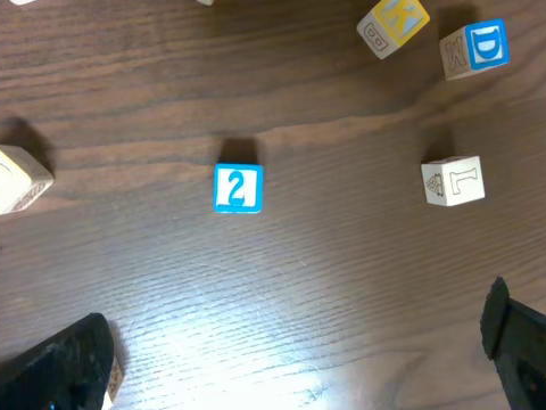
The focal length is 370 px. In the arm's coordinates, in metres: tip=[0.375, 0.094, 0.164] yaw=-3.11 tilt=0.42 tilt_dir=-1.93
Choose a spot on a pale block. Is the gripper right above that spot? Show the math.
Pale block: pixel (3, 178)
Where the gripper would land: (250, 242)
Gap right in the image ≈ -0.141 m
Gap up in the image ≈ 0.043 m
Image right, in the arm's axes = (cos(yaw), sin(yaw)) = (cos(-3.11), sin(-3.11)) = (-1.000, -0.032)
Image up, in the arm's axes = (-sin(yaw), cos(yaw)) = (0.032, -1.000)
Move = gap right × image right + gap up × image up = -0.141 × (-1.000, -0.032) + 0.043 × (0.032, -1.000) = (0.142, -0.038) m
Goal = tip + move = (0.375, 0.094) + (0.142, -0.038) = (0.517, 0.056) m
Length of the move = √(0.142² + (-0.038)²) = 0.147 m
Lined up (within 0.02 m)? 0.147 ≥ 0.02, so no
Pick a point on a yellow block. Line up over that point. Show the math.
Yellow block: pixel (398, 21)
Where the gripper would land: (250, 242)
Gap right in the image ≈ 0.093 m
Gap up in the image ≈ 0.146 m
Image right, in the arm's axes = (cos(yaw), sin(yaw)) = (cos(-3.11), sin(-3.11)) = (-1.000, -0.032)
Image up, in the arm's axes = (-sin(yaw), cos(yaw)) = (0.032, -1.000)
Move = gap right × image right + gap up × image up = 0.093 × (-1.000, -0.032) + 0.146 × (0.032, -1.000) = (-0.088, -0.149) m
Goal = tip + move = (0.375, 0.094) + (-0.088, -0.149) = (0.287, -0.055) m
Length of the move = √((-0.088)² + (-0.149)²) = 0.173 m
Lined up before moving (within 0.02 m)? 0.173 ≥ 0.02, so no
